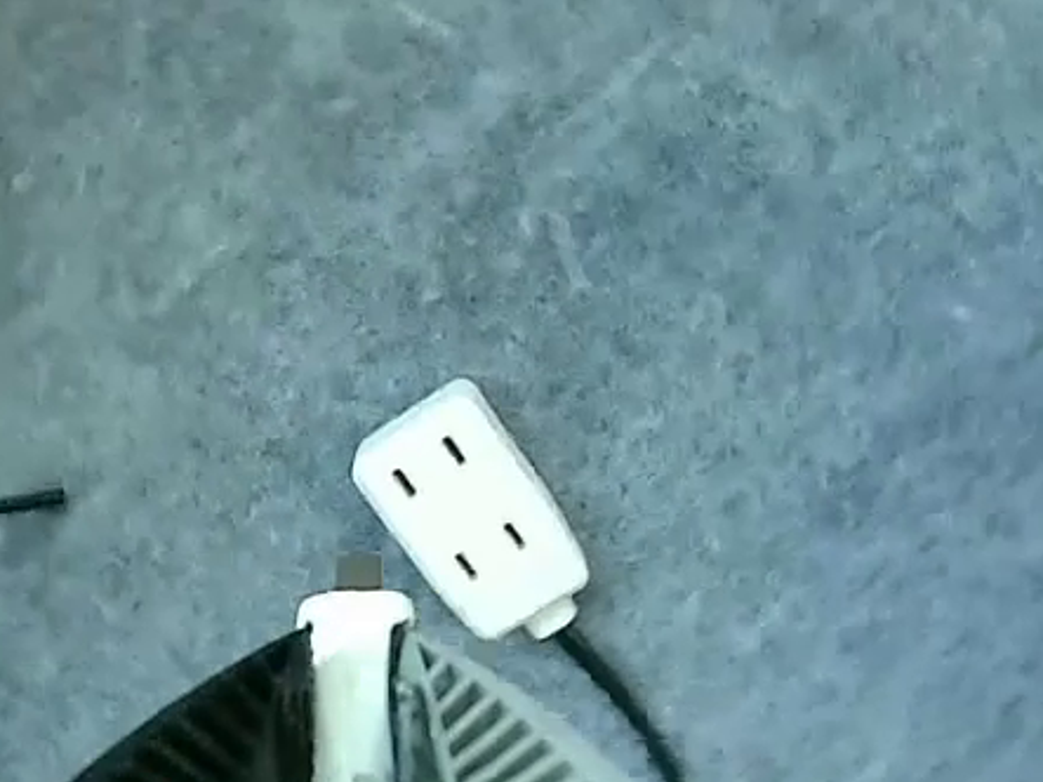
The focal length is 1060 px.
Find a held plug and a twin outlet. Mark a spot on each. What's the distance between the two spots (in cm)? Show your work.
Held plug: at (351, 747), depth ≈ 13.3 cm
Twin outlet: at (469, 514), depth ≈ 21.6 cm
Offset in the image plane ≈ 3.6 cm
Depth offset = 21.6 - 13.3 = 8.3 cm
Distance = sqrt(offset in the image plane^2 + depth offset^2) = sqrt(3.6^2 + 8.3^2) = 9.0 cm
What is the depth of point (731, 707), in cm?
23.9
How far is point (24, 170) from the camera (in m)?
0.229
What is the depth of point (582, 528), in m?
0.234
